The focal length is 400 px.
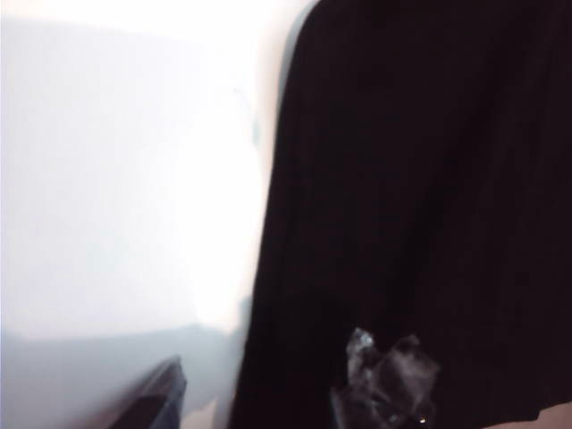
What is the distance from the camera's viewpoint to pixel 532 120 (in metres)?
0.150

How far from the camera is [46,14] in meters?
0.075

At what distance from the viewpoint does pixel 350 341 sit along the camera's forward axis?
0.416 ft

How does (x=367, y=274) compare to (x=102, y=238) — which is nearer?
(x=102, y=238)

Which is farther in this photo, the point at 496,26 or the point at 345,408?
the point at 496,26

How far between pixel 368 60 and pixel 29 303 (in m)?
0.101

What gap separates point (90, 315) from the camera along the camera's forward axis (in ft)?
0.287

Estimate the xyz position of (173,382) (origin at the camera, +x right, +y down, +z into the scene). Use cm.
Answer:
(-2.6, 3.6, 8.9)

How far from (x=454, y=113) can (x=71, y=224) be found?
115 millimetres

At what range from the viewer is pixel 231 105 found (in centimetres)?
9.7

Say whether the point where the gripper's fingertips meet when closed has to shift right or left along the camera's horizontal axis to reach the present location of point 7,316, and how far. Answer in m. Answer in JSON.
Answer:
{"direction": "left", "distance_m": 0.047}

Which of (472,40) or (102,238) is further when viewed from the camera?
(472,40)

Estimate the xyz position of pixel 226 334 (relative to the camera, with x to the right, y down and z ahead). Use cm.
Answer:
(-1.8, 3.1, 10.6)

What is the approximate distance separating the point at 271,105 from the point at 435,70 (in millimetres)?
57

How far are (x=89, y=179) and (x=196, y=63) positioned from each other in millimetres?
34

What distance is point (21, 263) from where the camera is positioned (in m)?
0.079

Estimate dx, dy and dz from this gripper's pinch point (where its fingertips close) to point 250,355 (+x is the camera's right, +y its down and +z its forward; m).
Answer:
(-0.003, 0.001, 0.017)

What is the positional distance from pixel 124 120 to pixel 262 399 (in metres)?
0.084

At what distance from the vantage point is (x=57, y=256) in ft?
0.271

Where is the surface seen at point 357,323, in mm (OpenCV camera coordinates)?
(20, 34, 127)

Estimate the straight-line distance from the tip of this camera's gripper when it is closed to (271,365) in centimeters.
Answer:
2.3

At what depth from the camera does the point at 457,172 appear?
0.136 m

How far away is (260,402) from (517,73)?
135mm

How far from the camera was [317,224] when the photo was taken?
0.115 meters
